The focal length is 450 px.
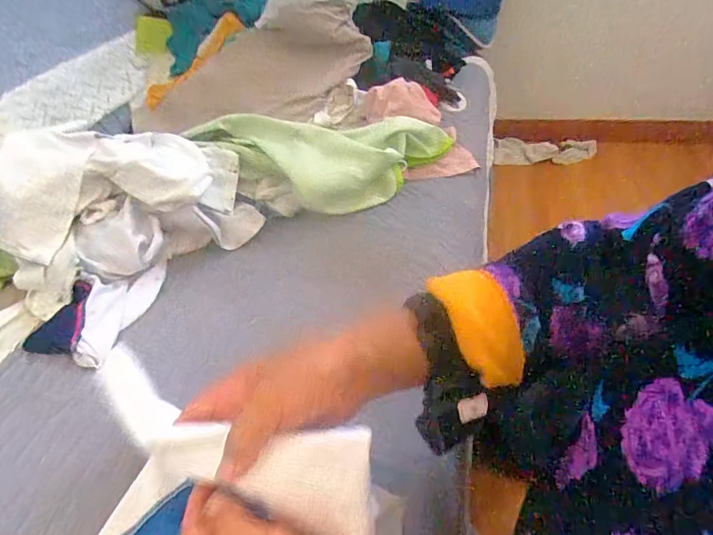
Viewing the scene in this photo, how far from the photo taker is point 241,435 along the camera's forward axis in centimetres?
27.9

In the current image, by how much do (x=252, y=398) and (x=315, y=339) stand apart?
249 millimetres

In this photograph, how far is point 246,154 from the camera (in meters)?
0.65

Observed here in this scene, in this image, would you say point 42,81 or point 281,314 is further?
point 42,81

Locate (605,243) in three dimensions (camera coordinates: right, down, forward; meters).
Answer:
(0.167, -0.016, 0.291)

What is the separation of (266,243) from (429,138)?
313mm

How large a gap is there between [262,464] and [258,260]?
372 millimetres

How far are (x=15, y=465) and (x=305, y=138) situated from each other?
19.13 inches

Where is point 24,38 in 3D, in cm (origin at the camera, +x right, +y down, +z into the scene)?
(-55.7, -38.6, 78.1)

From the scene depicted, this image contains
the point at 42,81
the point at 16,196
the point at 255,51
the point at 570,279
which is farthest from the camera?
the point at 255,51

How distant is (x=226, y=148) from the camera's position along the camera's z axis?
2.149 ft

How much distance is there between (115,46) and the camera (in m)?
0.92

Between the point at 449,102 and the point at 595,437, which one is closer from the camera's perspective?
the point at 595,437

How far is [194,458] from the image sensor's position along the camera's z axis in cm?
30.1

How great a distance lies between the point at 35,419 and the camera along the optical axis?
44.7 cm

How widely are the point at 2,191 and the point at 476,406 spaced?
1.918 feet

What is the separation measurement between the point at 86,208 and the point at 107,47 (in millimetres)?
493

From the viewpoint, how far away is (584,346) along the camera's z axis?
282 millimetres

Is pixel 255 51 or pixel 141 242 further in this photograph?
pixel 255 51

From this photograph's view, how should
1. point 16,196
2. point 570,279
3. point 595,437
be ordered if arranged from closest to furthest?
point 595,437 → point 570,279 → point 16,196

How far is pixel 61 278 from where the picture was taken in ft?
1.87

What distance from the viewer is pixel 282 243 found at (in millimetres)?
632

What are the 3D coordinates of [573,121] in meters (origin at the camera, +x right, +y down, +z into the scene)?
(0.681, -0.459, 1.358)
